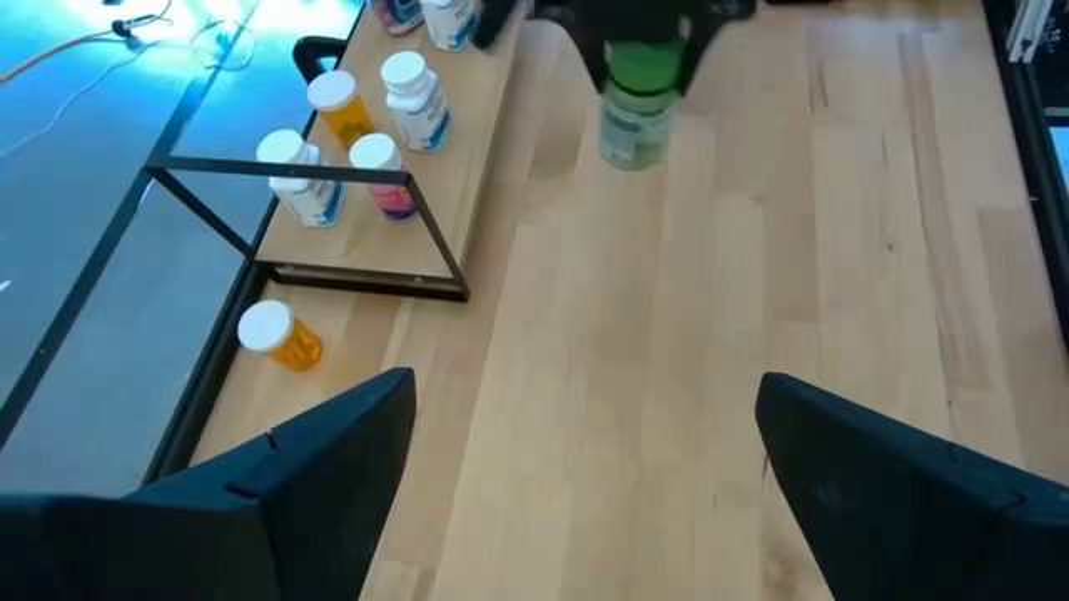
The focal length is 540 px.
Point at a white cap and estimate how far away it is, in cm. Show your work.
Pixel: (264, 326)
Endpoints: (239, 326), (293, 326)
Apparent size = 293 - 239 = 54 px
Real size ≈ 4.6 cm
Distance = focal length × real size / apparent size = 540 × 4.6 / 54 = 46.0 cm
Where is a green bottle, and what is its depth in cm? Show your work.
Pixel: (640, 94)
Endpoints: (603, 100), (674, 107)
Apparent size = √((674 - 603)² + (107 - 100)²) = 71 px
Real size ≈ 4.6 cm
Distance = focal length × real size / apparent size = 540 × 4.6 / 71 = 35.0 cm
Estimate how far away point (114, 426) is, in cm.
140.7
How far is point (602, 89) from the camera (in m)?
0.347
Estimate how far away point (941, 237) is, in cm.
48.6
